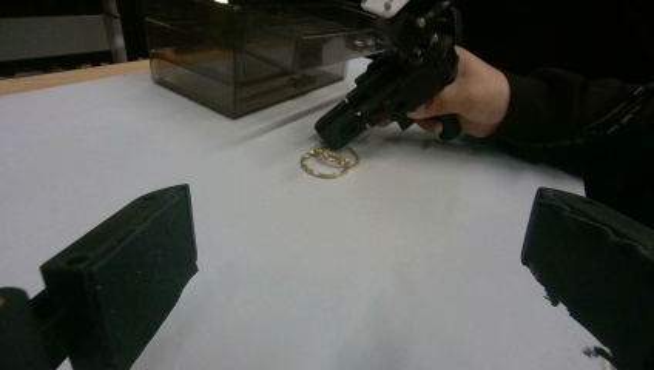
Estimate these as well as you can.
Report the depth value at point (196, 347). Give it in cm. 15.2
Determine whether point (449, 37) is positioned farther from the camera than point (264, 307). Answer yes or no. yes
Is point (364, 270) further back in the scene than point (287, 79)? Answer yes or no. no
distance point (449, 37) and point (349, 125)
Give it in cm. 11.3
